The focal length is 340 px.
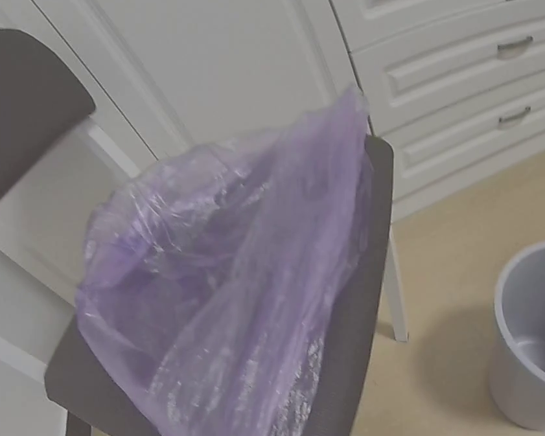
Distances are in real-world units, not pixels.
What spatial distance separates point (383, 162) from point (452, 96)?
1.635 ft

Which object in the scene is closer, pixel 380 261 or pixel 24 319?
pixel 380 261

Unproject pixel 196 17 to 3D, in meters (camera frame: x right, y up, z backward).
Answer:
(-0.113, 0.328, -0.523)

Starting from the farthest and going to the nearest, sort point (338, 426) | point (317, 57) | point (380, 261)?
point (317, 57) → point (380, 261) → point (338, 426)

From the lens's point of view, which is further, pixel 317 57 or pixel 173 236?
pixel 317 57

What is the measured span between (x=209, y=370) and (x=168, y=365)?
0.097 feet

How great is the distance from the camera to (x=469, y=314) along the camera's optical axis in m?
0.613

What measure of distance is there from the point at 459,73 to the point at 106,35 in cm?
66.9

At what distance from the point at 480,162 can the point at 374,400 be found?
2.191 ft

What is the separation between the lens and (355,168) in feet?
0.982

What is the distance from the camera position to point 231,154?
1.323ft

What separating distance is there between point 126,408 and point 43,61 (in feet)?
1.546

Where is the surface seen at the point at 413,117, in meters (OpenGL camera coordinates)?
(0.299, 0.225, -0.720)

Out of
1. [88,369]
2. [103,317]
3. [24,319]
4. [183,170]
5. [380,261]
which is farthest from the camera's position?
[24,319]

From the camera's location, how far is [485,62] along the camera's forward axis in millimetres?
681

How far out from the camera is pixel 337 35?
597 mm

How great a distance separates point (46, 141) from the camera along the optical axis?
399 mm

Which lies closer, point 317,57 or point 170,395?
point 170,395

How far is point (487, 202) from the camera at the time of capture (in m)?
0.815

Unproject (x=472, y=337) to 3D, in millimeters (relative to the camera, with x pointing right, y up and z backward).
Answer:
(392, -206, -573)

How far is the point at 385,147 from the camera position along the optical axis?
0.378 meters

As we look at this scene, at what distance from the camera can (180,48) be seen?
1.774 ft

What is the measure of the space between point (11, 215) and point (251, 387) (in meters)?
0.661
